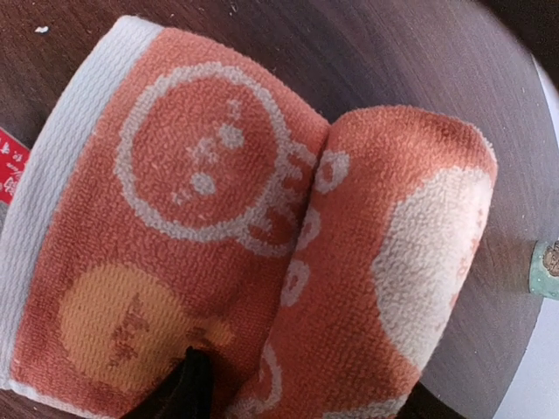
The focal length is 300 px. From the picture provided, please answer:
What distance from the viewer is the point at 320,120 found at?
8.8 centimetres

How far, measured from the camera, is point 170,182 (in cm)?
7.3

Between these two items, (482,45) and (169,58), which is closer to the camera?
(169,58)

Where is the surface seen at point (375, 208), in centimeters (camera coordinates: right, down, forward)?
(2.1, 0.0, 6.5)

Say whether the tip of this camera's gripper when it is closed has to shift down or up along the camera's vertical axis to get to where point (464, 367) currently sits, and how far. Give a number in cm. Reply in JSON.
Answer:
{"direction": "down", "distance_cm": 8.6}

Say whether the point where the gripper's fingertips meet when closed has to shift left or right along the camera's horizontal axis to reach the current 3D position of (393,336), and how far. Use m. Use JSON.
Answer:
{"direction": "right", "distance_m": 0.022}

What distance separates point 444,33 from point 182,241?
230 mm

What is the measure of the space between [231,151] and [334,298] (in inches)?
1.81

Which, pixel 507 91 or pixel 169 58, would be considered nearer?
pixel 169 58

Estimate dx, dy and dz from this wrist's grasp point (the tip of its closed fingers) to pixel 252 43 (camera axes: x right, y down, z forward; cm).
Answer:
(-1.4, -12.0, 1.4)

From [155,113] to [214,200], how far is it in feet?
0.09

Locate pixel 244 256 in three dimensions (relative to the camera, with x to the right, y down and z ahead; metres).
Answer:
(-0.011, 0.014, 0.083)

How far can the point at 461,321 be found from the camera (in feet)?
0.61

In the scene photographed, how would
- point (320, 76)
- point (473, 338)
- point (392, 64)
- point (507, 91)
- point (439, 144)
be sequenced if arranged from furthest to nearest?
point (507, 91) > point (473, 338) > point (392, 64) > point (320, 76) > point (439, 144)

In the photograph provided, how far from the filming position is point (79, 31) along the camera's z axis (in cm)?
7.4

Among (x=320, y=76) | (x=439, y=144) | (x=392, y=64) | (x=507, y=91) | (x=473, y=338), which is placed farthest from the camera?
(x=507, y=91)

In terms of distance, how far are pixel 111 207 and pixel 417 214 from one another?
0.244ft

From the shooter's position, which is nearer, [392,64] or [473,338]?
[392,64]

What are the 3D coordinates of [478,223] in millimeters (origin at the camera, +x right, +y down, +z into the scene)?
(48, 4, 62)

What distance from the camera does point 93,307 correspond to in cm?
6.7

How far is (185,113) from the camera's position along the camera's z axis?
0.07m

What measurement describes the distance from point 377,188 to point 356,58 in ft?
0.32

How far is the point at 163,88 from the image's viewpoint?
6.9 centimetres

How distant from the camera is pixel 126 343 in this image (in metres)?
0.07

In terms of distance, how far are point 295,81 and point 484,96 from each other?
197 millimetres

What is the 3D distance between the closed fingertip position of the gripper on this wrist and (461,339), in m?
0.18

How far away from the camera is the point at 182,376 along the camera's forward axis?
72 millimetres
